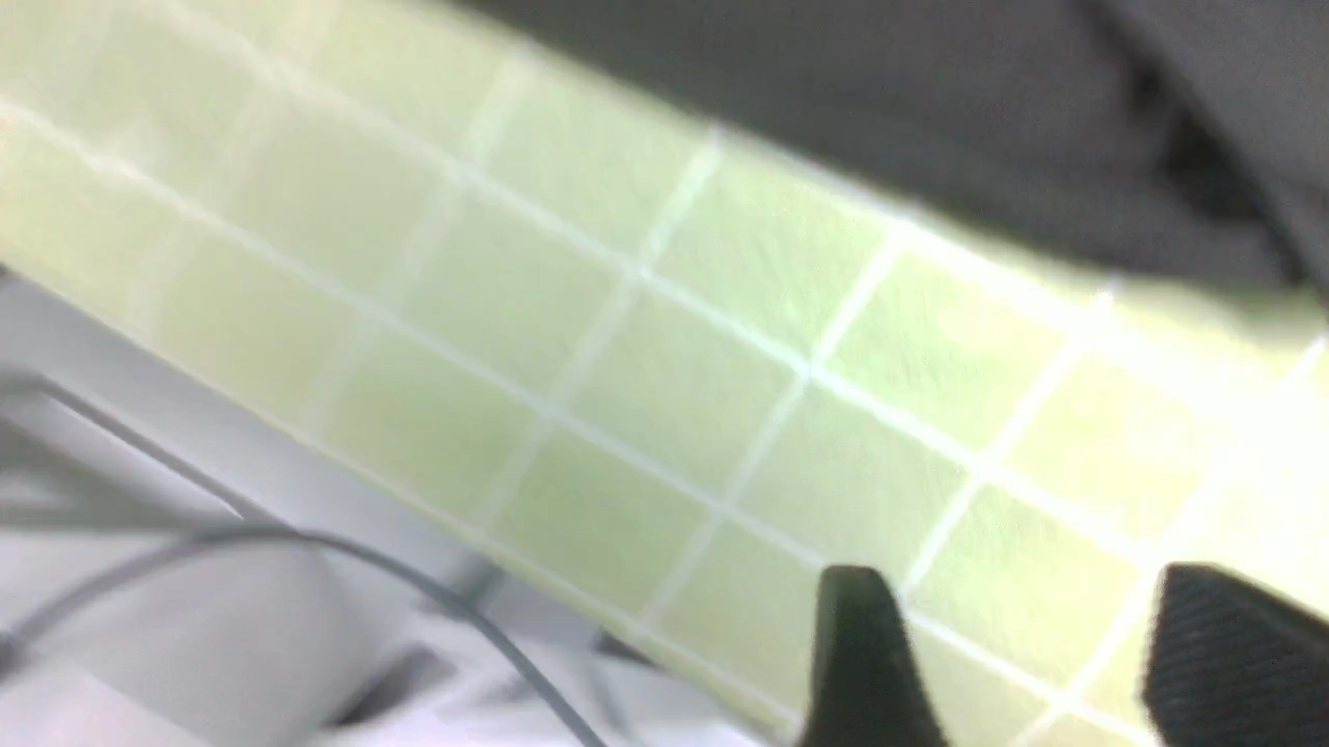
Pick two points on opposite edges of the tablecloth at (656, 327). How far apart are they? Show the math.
Real size ≈ 12.5 cm
Opposite edges: (564, 599), (724, 129)
Apparent size = √((724 − 564)² + (599 − 129)²) = 496 px
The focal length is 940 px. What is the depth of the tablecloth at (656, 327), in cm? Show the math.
Distance = focal length × real size / apparent size = 940 × 12.5 / 496 = 23.7 cm
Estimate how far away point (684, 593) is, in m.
0.244
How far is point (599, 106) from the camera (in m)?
0.225
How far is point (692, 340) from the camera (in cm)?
23.3
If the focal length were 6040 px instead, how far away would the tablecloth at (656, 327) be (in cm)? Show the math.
Distance = focal length × real size / apparent size = 6040 × 12.5 / 496 = 152.2 cm
